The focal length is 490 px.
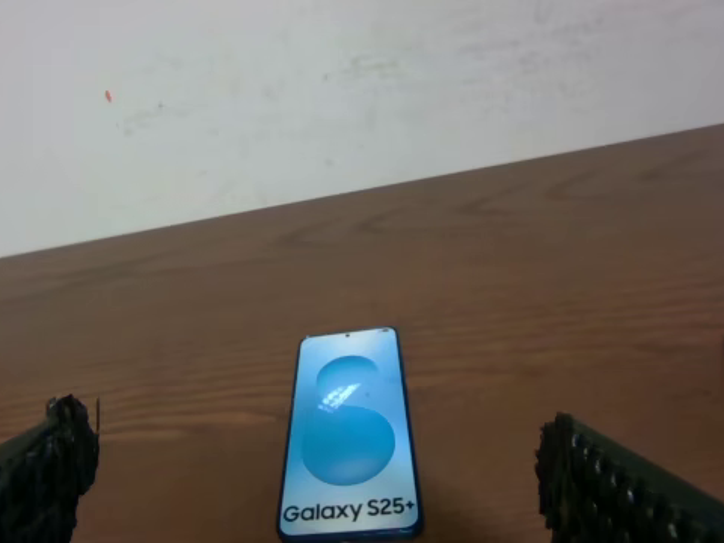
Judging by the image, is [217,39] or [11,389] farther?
[217,39]

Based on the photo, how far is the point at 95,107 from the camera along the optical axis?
0.524 meters

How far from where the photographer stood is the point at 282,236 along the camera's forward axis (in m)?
0.535

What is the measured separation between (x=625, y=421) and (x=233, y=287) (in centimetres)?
33.0

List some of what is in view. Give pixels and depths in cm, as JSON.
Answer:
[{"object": "phone", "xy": [347, 430], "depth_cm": 29.2}, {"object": "wall", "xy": [284, 104], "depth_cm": 54.9}]

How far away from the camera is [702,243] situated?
1.383ft

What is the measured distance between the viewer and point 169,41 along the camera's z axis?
0.503 meters

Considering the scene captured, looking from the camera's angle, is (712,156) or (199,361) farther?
(712,156)

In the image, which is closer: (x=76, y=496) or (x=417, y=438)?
(x=76, y=496)

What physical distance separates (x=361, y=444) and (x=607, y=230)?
12.32 inches

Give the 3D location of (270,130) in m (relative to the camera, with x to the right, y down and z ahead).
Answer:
(-0.107, -0.163, 0.561)

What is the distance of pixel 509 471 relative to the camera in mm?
268

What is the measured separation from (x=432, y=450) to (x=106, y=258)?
448 millimetres

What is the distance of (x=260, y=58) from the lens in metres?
0.523

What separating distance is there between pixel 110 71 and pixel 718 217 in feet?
2.002

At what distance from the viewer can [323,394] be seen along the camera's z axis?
32.0 centimetres

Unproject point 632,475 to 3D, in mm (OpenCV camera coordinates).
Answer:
(41, 31, 77)

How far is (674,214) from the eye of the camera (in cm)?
46.3
